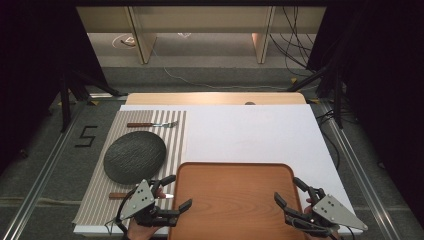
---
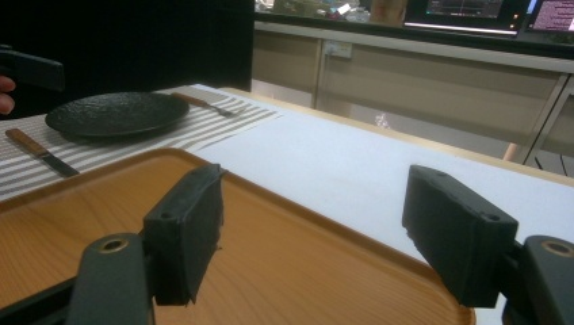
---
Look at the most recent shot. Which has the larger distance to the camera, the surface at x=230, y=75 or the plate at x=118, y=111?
surface at x=230, y=75
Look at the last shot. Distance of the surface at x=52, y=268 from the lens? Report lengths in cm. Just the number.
22.4
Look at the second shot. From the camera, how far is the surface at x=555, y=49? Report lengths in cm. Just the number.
124.4
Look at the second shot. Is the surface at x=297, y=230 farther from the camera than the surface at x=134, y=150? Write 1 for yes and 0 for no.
0
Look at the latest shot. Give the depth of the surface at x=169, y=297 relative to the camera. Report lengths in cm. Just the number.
6.9
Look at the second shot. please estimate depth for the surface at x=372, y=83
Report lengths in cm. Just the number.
161.8
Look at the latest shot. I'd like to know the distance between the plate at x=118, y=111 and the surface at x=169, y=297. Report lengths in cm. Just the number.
53.0
